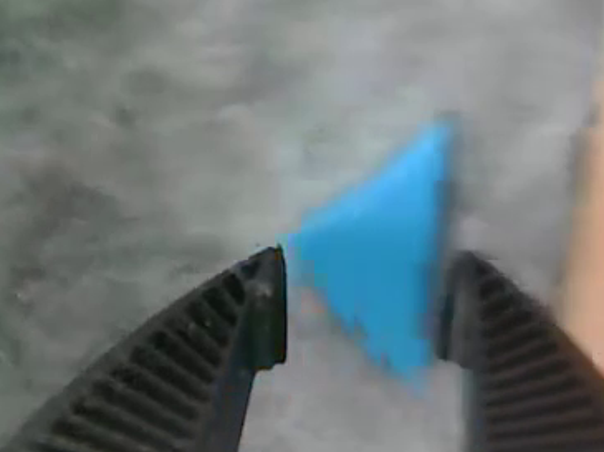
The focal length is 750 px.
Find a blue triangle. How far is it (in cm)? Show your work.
Pixel: (379, 247)
Edge pixels: (287, 235), (442, 251)
Span in the image = √((442 − 287)² + (251 − 235)²) = 156 px
Physical span ≈ 3.0 cm
Distance = focal length × physical span / span in the image = 750 × 3.0 / 156 = 14.4 cm
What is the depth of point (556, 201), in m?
0.142
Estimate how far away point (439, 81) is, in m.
0.140
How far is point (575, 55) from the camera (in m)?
0.137
